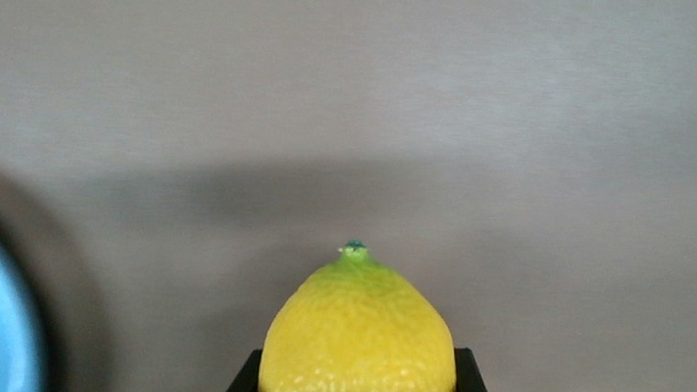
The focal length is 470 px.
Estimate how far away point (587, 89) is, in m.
0.210
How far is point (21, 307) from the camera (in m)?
0.207
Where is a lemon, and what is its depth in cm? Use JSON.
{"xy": [357, 376], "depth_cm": 11.4}
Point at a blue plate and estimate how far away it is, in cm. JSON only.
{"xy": [22, 357], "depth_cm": 21.0}
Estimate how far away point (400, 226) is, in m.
0.218
